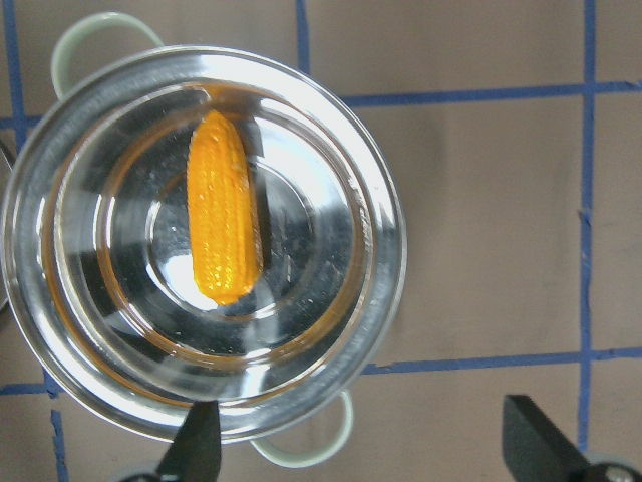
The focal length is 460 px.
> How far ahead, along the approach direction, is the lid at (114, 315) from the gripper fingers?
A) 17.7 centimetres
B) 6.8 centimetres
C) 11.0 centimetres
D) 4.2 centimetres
A)
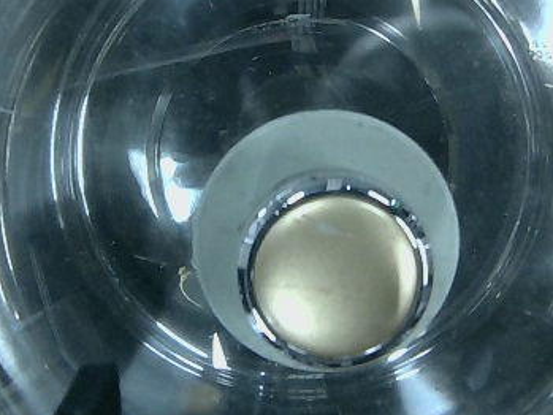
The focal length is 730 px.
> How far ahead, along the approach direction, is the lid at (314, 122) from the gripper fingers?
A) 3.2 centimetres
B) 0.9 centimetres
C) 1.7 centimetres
A)
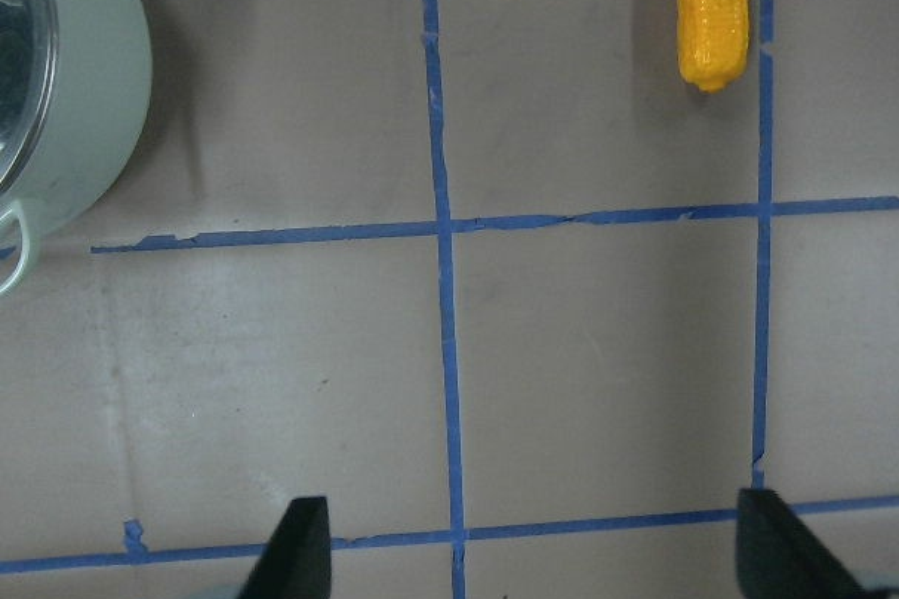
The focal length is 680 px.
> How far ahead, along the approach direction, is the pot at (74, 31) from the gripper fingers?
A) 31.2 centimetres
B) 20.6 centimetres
B)
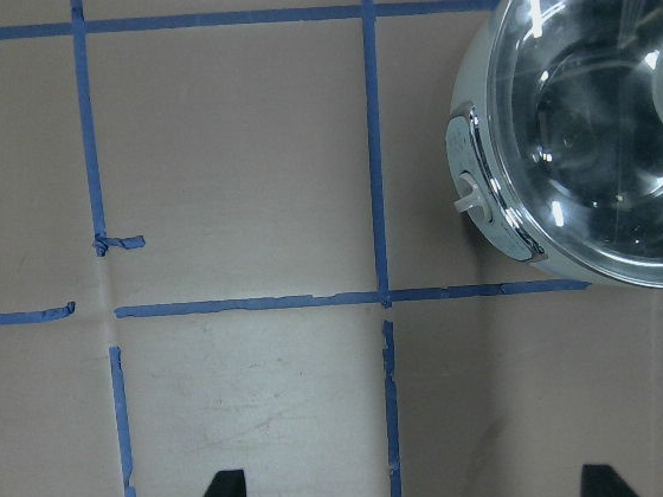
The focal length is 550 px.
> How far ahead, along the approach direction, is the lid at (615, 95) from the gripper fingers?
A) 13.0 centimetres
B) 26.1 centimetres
B)
